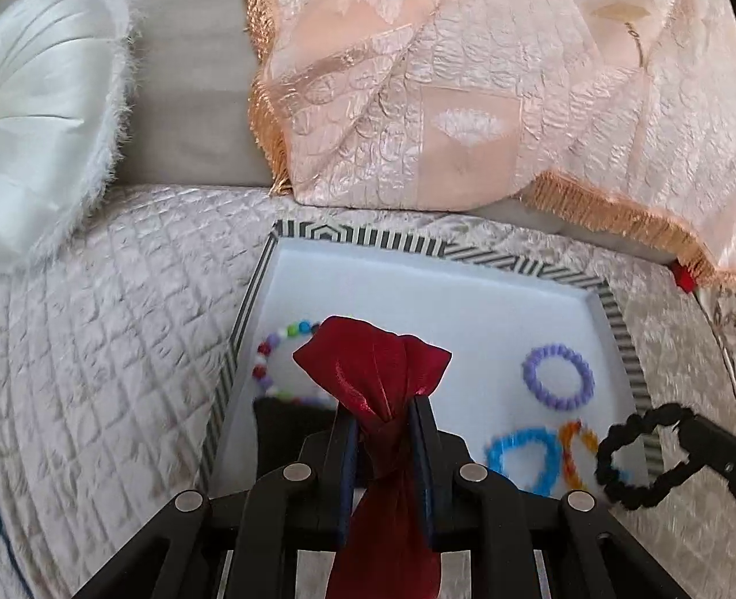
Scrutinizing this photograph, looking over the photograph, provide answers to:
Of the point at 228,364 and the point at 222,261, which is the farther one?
the point at 222,261

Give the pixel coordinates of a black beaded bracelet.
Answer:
(637, 455)

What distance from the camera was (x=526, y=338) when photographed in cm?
28.8

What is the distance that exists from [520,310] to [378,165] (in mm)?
200

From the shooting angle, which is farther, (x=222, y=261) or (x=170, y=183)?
(x=170, y=183)

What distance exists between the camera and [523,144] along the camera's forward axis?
0.308 meters

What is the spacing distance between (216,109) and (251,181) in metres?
0.105

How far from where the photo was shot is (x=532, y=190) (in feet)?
1.175

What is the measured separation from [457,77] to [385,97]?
0.245ft

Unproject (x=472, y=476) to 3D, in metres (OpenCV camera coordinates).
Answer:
(0.024, 0.040, 0.071)

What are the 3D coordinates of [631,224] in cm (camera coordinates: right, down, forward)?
(33.5, -10.3, 35.8)

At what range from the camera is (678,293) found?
40.3 cm

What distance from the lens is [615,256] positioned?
0.408 meters

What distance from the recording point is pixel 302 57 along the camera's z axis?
26.6 centimetres

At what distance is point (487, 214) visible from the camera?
401mm

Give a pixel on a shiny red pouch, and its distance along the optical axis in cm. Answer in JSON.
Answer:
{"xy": [384, 406], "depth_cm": 11.3}

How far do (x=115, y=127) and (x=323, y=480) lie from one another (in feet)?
1.224

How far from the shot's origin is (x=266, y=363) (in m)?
0.244
